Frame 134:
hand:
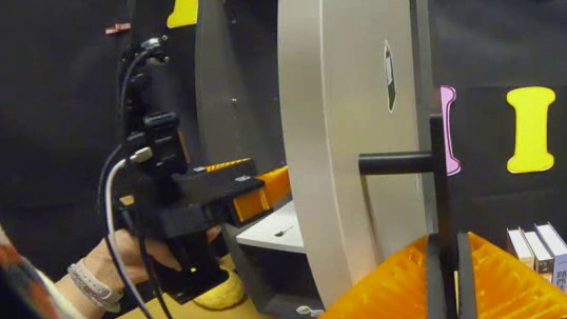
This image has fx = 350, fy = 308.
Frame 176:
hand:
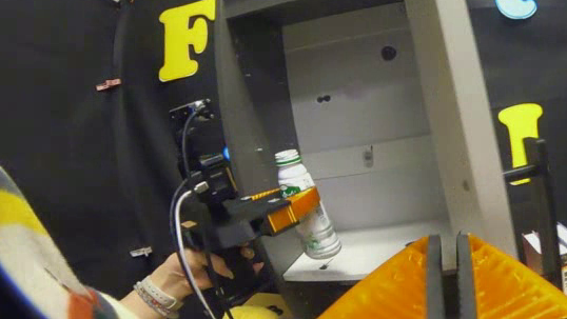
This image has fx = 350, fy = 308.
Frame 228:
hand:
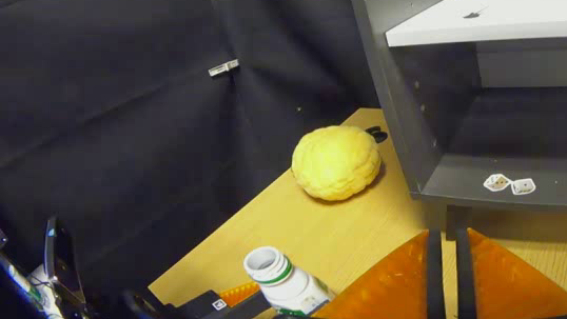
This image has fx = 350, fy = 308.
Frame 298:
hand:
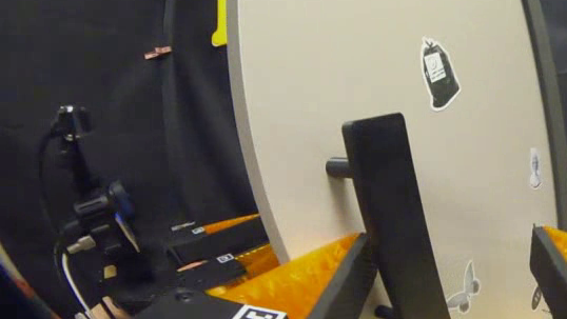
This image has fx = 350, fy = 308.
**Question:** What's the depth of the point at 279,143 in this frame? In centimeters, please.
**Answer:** About 14.4 cm from the camera.

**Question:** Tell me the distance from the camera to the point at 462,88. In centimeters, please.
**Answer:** 21.7 cm or so.

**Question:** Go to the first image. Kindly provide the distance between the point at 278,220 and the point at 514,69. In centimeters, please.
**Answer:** Straight line: 86.6 cm.

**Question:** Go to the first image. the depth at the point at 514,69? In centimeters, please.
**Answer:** About 84.1 cm.

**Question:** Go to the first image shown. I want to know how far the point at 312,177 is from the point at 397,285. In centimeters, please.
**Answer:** Approximately 4.8 cm.

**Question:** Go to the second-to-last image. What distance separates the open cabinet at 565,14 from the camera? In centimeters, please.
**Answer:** It's about 16.1 cm away.

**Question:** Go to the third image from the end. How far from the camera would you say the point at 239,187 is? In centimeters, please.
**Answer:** I'd estimate 62.4 cm.

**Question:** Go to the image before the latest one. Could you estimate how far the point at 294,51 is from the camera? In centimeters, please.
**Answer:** Close to 94.7 cm.

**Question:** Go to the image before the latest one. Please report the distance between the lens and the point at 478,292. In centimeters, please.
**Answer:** About 8.6 cm from the camera.

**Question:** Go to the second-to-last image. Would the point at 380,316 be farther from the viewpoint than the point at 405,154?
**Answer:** No.

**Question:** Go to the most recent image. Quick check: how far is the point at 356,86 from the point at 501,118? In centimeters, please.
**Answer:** About 17.6 cm.

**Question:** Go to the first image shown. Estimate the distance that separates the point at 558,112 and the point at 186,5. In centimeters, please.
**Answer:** Around 143.0 cm.

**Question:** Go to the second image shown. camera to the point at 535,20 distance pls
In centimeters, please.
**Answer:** The point at 535,20 sits about 87.2 cm away.

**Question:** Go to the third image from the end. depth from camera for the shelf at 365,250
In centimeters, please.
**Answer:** I'd say 69.6 cm.

